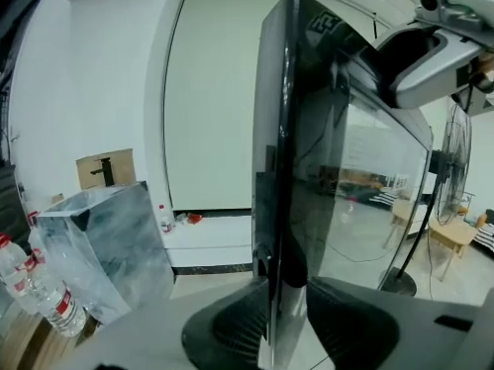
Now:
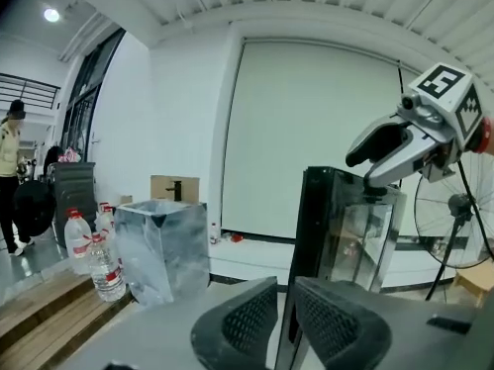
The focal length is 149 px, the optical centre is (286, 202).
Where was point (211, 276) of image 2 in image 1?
[174, 270]
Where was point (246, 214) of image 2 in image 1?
[200, 187]
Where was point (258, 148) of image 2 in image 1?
[207, 100]
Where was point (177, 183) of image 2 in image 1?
[105, 161]
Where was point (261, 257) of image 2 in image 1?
[229, 236]
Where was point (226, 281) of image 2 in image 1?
[193, 271]
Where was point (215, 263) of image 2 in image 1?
[175, 254]
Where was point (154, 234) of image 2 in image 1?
[82, 242]
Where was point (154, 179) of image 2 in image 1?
[81, 164]
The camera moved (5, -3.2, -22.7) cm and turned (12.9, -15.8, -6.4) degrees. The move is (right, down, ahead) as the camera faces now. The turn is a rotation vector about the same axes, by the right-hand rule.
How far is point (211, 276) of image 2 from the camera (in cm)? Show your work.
Match in image 1: (174, 270)
Lens distortion: too large to triangulate
Estimated depth ≈ 131.6 cm
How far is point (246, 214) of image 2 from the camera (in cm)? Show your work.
Match in image 1: (200, 187)
Lens distortion: too large to triangulate
Estimated depth ≈ 140.9 cm
